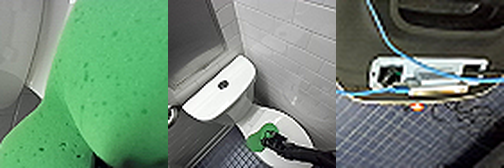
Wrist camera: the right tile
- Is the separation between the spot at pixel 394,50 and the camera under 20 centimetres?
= No.
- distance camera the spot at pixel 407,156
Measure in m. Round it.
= 1.06
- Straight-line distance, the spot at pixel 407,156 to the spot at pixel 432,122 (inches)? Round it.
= 8
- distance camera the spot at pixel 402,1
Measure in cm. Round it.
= 36
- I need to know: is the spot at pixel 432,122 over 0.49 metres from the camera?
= Yes.
